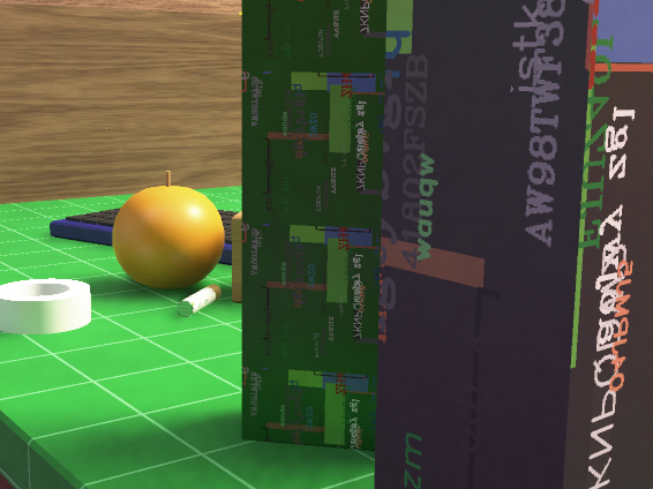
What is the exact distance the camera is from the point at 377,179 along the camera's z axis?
0.360 meters

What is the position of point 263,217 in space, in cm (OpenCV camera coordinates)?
(-2.4, -1.0, 37.0)

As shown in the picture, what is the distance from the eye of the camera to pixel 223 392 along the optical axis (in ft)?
1.456

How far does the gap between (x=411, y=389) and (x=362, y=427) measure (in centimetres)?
13.4

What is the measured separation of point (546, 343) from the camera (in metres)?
0.215

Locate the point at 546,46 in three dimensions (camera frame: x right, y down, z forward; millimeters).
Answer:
(47, -42, 206)

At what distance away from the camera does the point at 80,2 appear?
2.545 meters

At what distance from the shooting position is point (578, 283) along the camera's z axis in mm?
208

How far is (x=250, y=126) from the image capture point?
36.4cm

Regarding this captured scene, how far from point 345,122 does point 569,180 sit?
162mm

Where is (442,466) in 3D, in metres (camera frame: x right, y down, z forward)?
(0.029, 0.056, 0.244)

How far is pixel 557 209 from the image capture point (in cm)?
20.8

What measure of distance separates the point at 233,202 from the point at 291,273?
0.659 metres

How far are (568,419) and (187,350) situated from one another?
0.321m

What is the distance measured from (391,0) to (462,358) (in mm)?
90

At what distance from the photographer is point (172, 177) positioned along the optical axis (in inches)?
43.26

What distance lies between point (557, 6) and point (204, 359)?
329 mm

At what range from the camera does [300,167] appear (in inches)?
14.33
